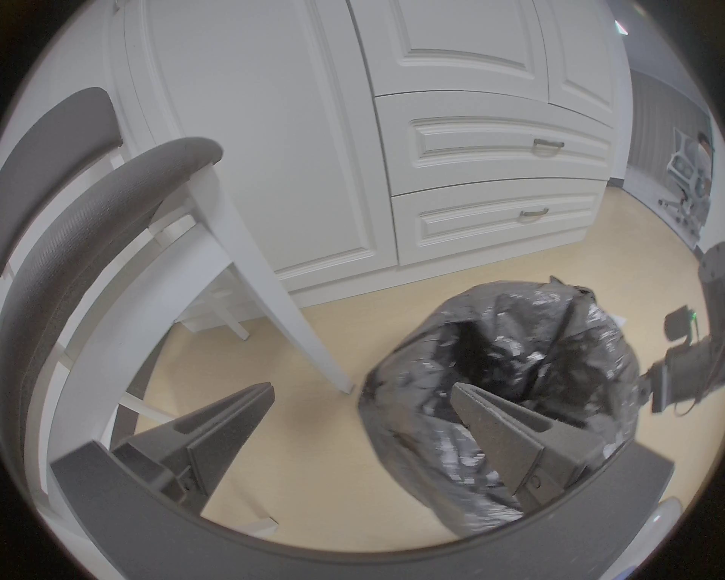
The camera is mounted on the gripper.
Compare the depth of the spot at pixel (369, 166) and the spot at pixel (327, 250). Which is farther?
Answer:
The spot at pixel (327, 250)
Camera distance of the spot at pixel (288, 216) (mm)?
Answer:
366 millimetres
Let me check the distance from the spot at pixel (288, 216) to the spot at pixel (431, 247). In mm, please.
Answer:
332 millimetres
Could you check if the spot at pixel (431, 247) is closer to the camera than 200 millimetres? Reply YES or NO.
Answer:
NO
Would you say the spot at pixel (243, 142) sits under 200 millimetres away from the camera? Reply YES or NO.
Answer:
NO
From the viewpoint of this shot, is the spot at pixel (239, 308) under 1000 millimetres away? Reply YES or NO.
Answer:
YES
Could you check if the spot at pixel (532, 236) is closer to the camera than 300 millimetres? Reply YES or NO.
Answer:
NO
